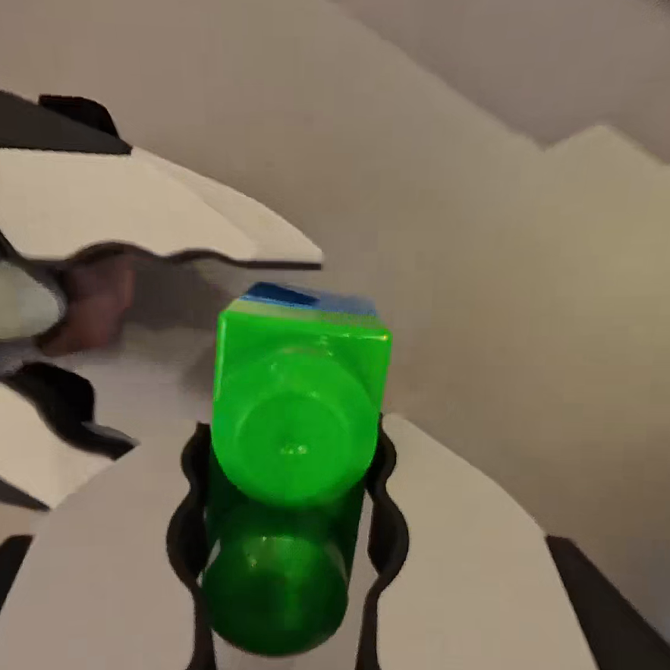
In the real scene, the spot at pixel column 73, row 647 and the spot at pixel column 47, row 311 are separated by 157 millimetres, point to point.
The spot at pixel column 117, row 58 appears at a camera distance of 297 millimetres.
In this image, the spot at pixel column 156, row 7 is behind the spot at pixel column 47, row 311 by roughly 94 millimetres.
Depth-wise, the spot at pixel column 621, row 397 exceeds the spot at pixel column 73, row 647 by 210 millimetres.
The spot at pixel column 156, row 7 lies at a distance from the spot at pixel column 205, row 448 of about 243 millimetres.
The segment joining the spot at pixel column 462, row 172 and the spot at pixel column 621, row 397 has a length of 118 millimetres.
